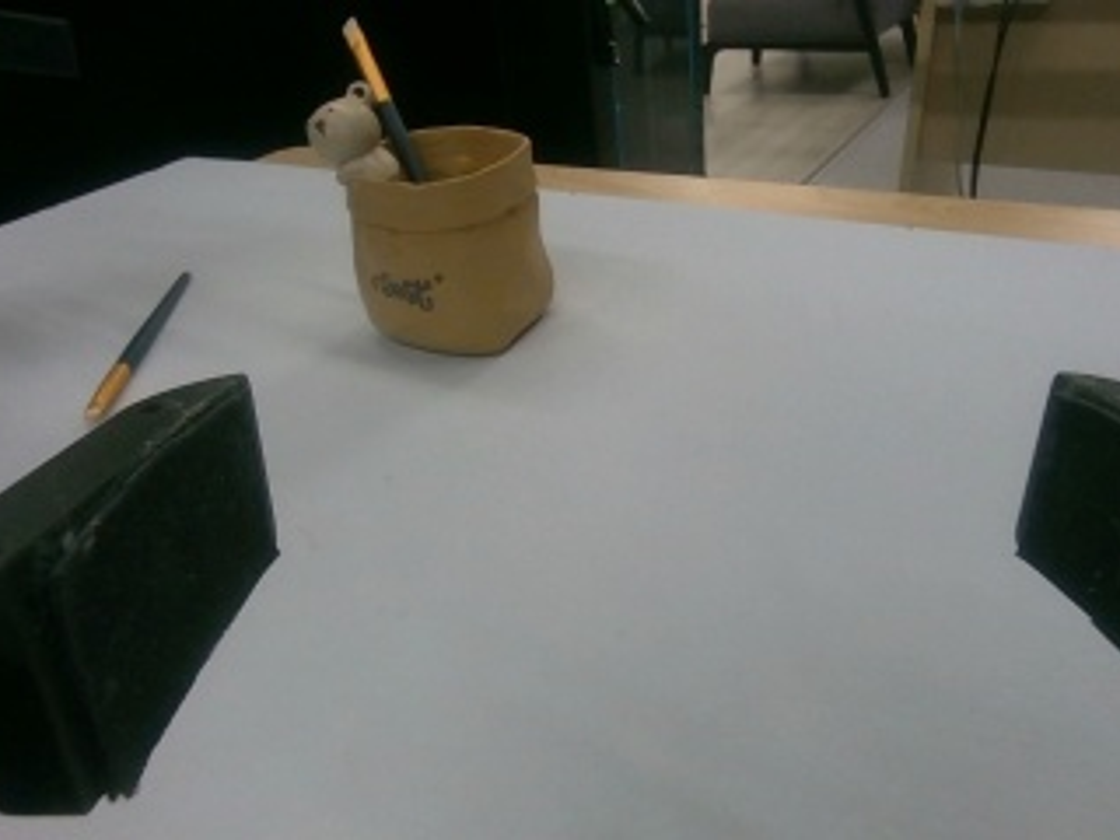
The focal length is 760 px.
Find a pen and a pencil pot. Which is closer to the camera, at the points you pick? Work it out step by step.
Pen: at (141, 341), depth ≈ 36.3 cm
Pencil pot: at (449, 250), depth ≈ 29.5 cm
Compare the depths: 29.5 < 36.3
Answer: pencil pot
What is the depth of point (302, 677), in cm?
19.9
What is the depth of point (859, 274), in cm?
34.8
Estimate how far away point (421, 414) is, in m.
0.29
